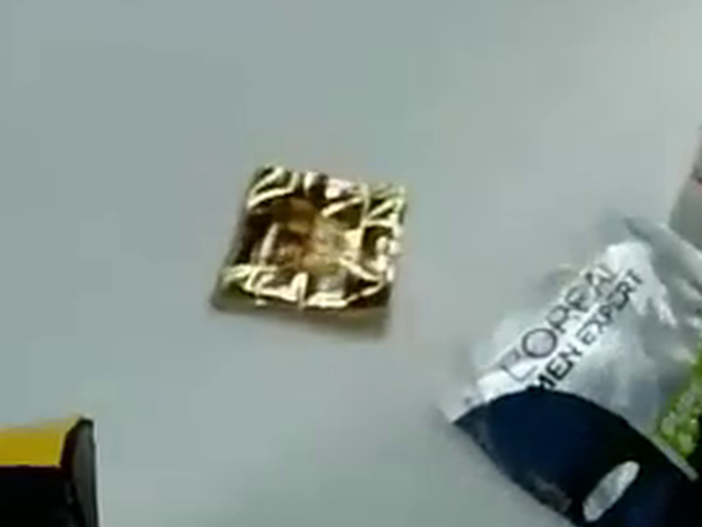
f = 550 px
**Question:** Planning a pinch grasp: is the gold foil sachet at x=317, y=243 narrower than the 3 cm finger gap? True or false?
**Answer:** False

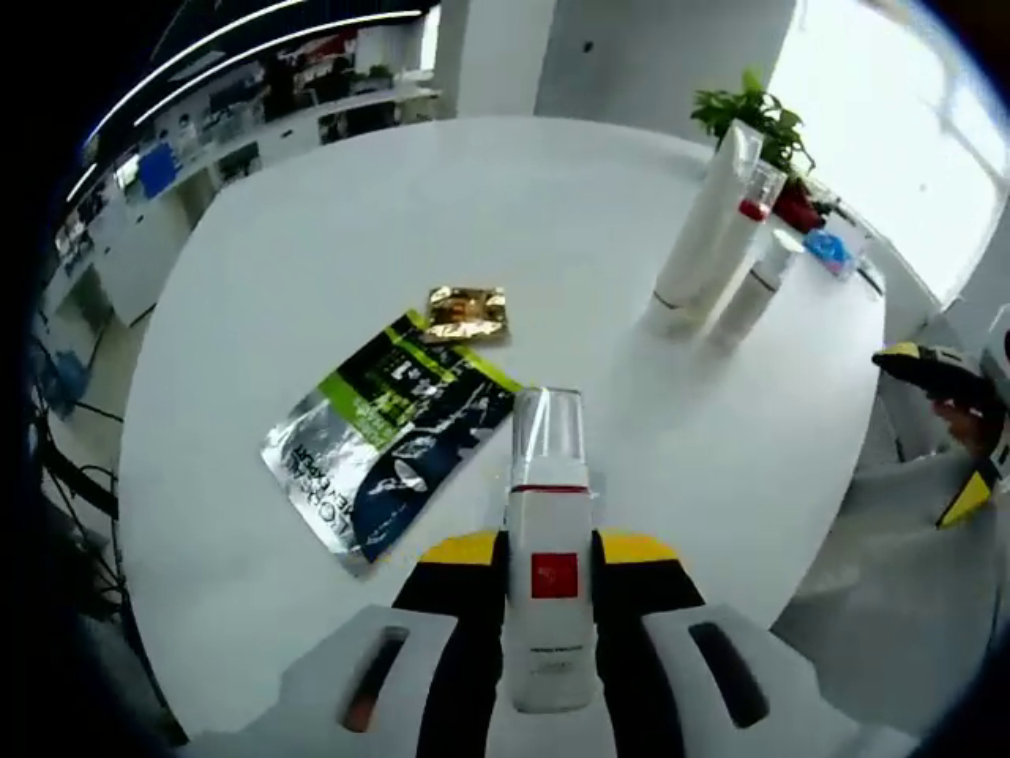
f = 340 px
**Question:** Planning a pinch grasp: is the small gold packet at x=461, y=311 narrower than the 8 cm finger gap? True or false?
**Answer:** True

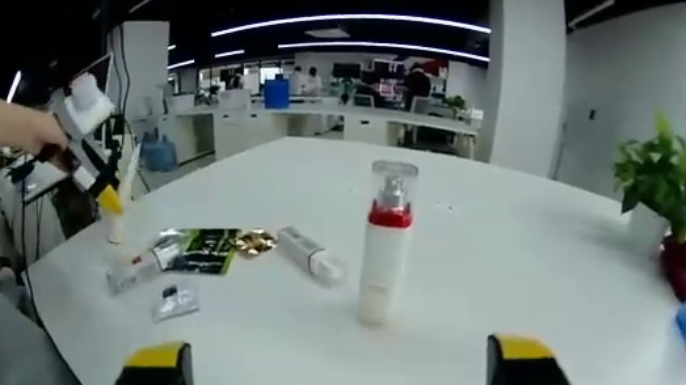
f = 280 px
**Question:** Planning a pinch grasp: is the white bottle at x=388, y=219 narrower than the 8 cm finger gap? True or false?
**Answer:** True

